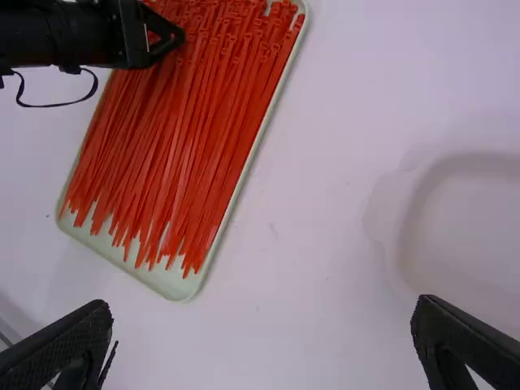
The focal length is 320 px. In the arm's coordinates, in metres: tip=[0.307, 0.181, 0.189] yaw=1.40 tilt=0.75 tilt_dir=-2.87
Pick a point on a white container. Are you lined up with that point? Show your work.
White container: at (463, 228)
Where the gripper would land, going straight down: (353, 281)
Error right in the picture: about 0.095 m
Error up in the picture: about 0.044 m
Picture right, in the arm's axes = (cos(yaw), sin(yaw)) = (cos(1.40), sin(1.40)) = (0.170, 0.985)
Picture up, in the arm's axes = (-sin(yaw), cos(yaw)) = (-0.985, 0.170)
Move = error right * picture right + error up * picture up = 0.095 * (0.170, 0.985) + 0.044 * (-0.985, 0.170) = (-0.027, 0.101) m
New position = tip + move = (0.307, 0.181) + (-0.027, 0.101) = (0.280, 0.282) m
Length of the move = sqrt((-0.027)^2 + 0.101^2) = 0.105 m
Lined up (within 0.02 m)? 0.105 >= 0.02, so no
